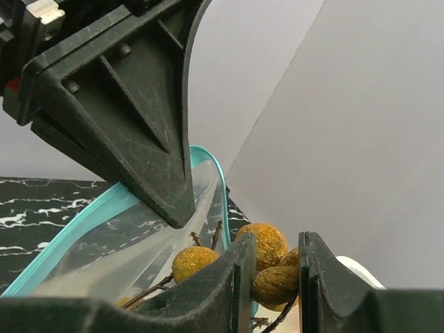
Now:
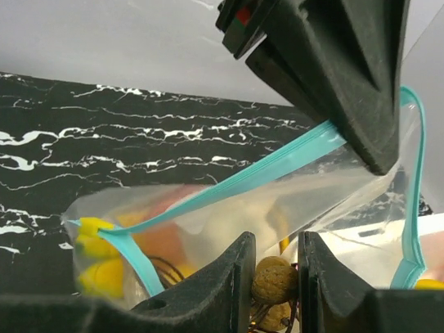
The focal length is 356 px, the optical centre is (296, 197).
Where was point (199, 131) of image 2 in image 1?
[21, 216]
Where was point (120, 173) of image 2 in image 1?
out of view
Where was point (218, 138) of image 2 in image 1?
[47, 222]
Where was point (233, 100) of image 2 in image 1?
[69, 180]
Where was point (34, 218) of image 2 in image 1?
out of view
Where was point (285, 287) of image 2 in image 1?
moved
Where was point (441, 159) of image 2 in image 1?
[293, 221]
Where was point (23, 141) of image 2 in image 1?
out of view
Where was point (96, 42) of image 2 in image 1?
out of view
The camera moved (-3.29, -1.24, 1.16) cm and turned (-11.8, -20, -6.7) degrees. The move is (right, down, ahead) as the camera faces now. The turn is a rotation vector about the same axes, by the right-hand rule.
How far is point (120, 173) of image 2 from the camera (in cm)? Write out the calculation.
Same point in image 1: out of view, so can't triangulate
Estimated depth: about 44.6 cm
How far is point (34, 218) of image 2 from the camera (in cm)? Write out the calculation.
Same point in image 1: out of view, so can't triangulate
Estimated depth: about 36.4 cm
